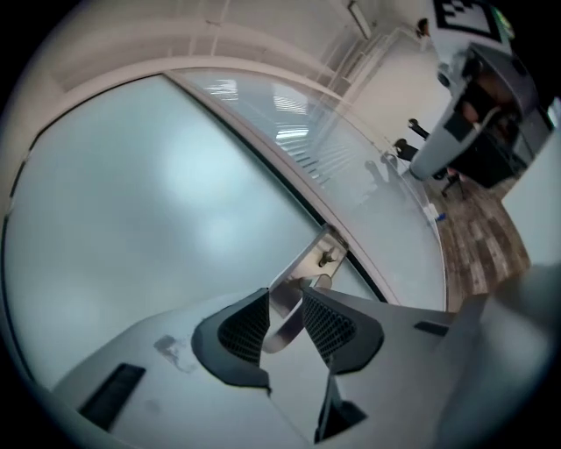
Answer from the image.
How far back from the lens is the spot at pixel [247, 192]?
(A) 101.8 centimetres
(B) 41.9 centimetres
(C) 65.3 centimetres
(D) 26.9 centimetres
D
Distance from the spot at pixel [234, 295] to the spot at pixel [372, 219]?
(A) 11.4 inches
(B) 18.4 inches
B
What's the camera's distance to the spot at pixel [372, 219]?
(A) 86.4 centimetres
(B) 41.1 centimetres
B
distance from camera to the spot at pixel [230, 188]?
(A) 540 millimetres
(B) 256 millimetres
B
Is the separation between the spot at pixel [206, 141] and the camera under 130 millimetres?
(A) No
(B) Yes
A
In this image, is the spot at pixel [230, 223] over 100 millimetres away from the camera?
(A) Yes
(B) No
A
